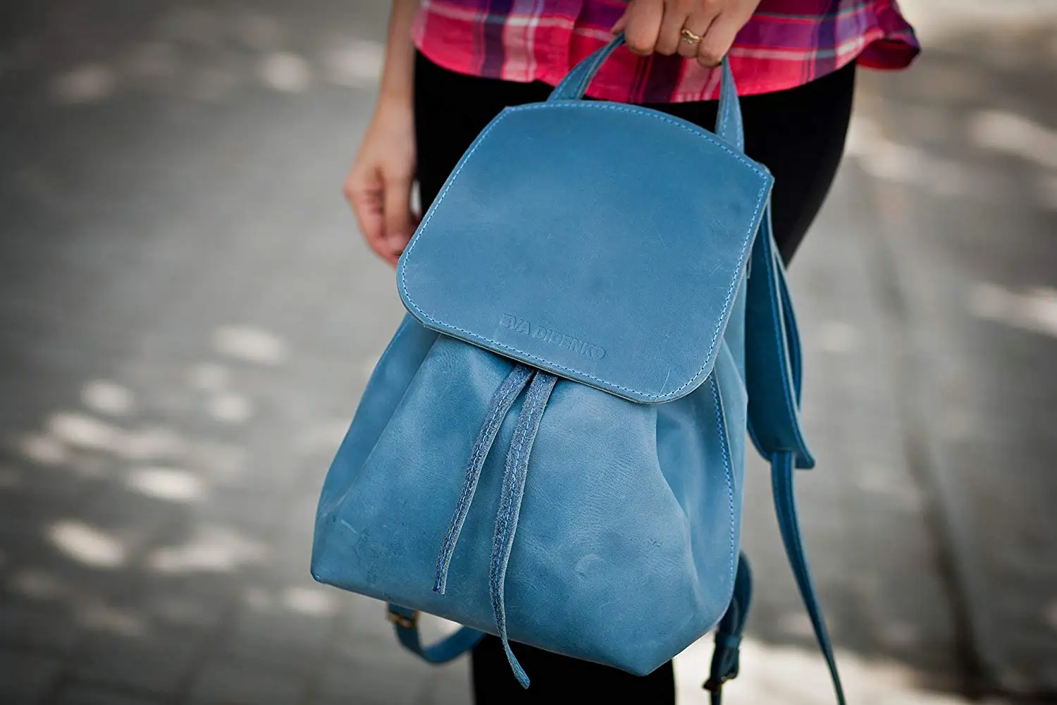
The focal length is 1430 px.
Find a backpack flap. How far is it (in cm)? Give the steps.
Pixel: (591, 247)
Opposite edges: (404, 253), (752, 240)
Span in the image = sqrt((752 - 404)**2 + (253 - 240)**2) = 348 px
Real span ~ 18.4 cm
Depth = focal length * real span / span in the image = 1430 * 18.4 / 348 = 75.6 cm
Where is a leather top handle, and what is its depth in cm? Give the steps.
Pixel: (600, 55)
Opposite edges: (569, 72), (740, 112)
Span in the image = sqrt((740 - 569)**2 + (112 - 72)**2) = 176 px
Real span ~ 9.6 cm
Depth = focal length * real span / span in the image = 1430 * 9.6 / 176 = 78.0 cm
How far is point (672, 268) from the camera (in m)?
0.747
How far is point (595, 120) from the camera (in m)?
0.782
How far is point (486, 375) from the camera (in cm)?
74.2
